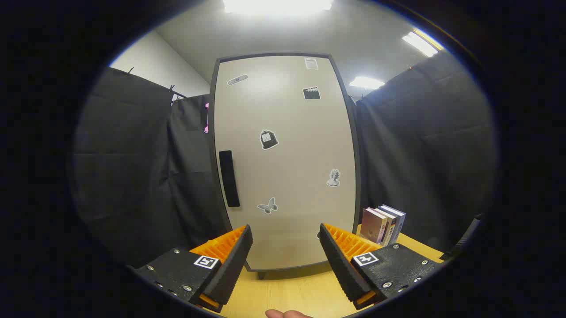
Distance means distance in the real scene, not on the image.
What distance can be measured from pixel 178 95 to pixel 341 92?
162.3 cm

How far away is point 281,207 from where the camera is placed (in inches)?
12.97

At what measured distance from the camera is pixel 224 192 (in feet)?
1.020

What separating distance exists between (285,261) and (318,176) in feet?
0.977

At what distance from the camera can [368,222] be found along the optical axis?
0.478m

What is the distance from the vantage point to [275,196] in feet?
1.075

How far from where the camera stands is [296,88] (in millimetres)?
321

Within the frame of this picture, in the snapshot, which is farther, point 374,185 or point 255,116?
point 374,185

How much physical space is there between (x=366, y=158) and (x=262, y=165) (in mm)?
1061

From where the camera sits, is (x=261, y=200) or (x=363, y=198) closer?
(x=261, y=200)

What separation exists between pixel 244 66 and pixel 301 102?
8.34 inches

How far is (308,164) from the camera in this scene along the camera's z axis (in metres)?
0.333

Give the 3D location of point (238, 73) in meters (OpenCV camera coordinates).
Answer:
(-0.132, -0.286, 0.304)

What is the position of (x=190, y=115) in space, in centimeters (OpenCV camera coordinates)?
(-85.8, -50.9, 101.2)

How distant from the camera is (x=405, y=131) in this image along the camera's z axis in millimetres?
720

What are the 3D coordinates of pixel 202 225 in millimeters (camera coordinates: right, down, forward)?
(-619, 518, 849)

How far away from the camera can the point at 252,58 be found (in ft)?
0.990

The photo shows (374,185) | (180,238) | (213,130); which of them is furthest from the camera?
(374,185)

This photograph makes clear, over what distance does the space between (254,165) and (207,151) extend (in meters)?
0.837

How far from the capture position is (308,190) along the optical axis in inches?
13.21

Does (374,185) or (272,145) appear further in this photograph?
(374,185)

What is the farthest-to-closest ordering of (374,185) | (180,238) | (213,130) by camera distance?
(374,185)
(180,238)
(213,130)

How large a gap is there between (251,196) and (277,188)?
2.57 inches
